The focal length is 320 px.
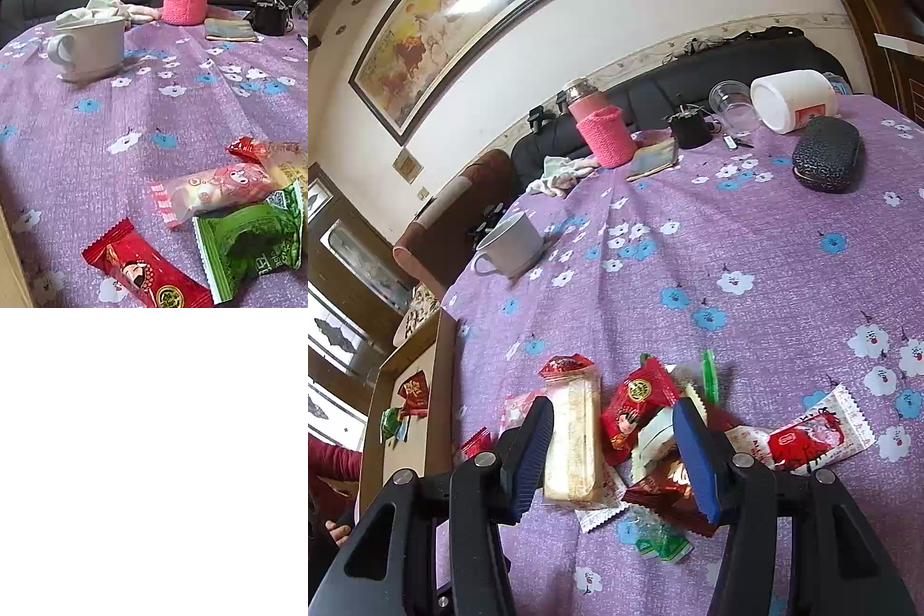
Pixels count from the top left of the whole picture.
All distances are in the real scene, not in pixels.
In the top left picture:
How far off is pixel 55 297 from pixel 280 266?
4.86 inches

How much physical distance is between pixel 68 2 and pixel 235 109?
1393 mm

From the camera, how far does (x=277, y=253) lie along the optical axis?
0.145 m

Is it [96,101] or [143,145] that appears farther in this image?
[96,101]

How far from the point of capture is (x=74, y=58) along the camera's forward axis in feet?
1.106

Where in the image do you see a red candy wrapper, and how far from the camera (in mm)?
(146, 275), 142 mm

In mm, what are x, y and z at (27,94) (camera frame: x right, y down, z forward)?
(-150, -74, 356)

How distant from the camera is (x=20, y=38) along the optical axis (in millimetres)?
588

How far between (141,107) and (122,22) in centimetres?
12.1

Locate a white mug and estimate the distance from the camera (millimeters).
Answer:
(94, 46), 336 millimeters

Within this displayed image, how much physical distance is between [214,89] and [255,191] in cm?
16.6

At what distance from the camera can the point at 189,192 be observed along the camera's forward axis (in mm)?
187

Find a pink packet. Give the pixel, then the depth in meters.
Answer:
(212,194), 0.183 meters

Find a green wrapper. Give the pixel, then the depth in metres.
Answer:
(257,241), 0.141 metres

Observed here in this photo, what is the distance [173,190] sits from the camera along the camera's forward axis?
0.634 feet

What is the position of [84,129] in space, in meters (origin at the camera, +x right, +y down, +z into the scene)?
(-0.061, -0.023, 0.282)

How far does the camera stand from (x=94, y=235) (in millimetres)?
186

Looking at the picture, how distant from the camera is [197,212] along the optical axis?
0.596 ft

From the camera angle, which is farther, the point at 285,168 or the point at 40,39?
the point at 40,39

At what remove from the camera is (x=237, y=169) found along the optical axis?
0.194 metres

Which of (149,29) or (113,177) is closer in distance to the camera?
(113,177)
